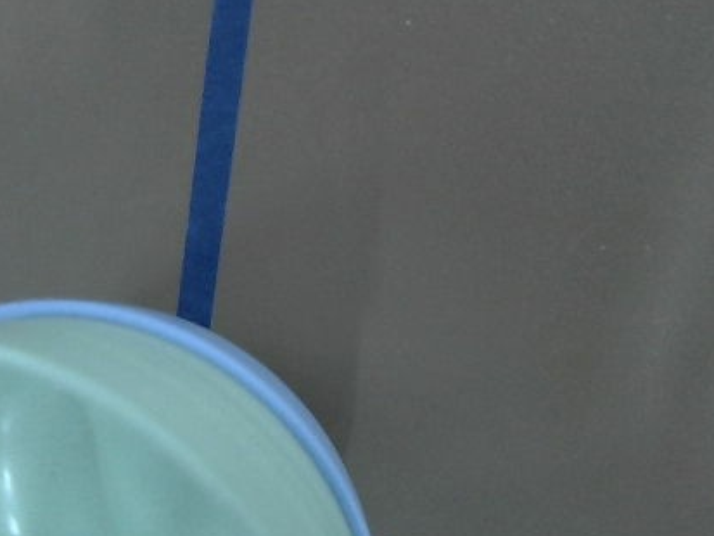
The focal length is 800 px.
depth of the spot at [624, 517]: 20.7 cm
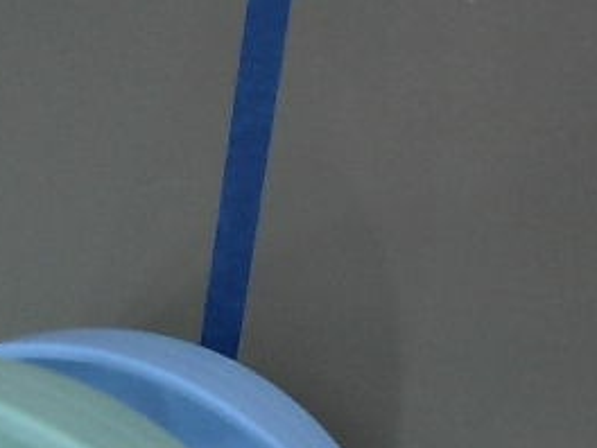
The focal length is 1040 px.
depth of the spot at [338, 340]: 24.2 cm
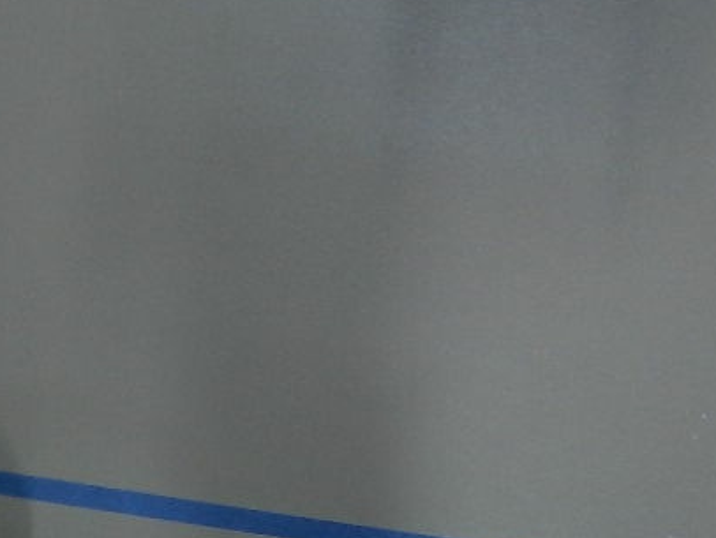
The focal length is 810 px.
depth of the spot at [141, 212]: 33.9 cm
